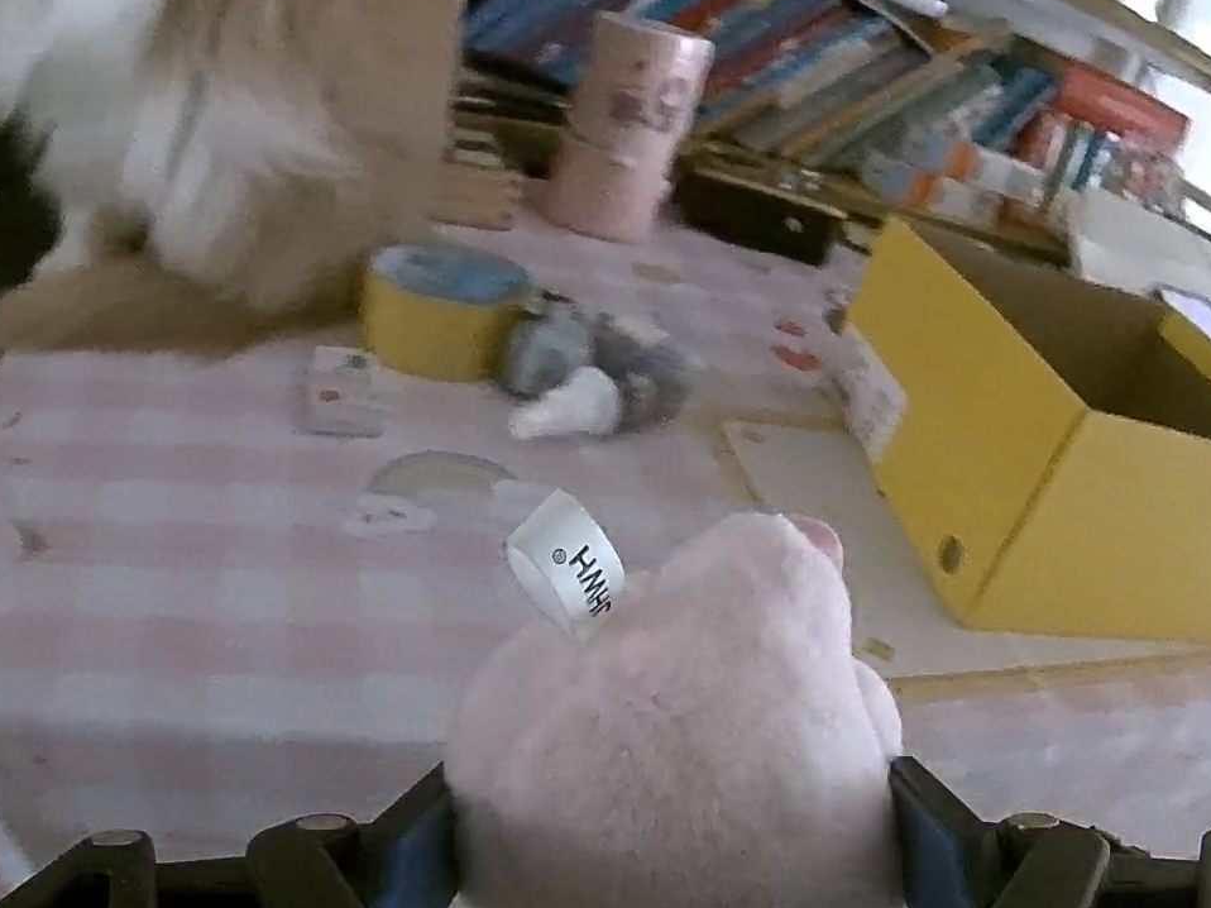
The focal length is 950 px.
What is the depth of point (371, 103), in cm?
40.7
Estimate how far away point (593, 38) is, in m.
0.596
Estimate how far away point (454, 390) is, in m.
0.447
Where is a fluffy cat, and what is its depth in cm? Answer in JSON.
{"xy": [206, 4], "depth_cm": 33.7}
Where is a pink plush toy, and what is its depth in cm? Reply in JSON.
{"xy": [676, 844], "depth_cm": 11.1}
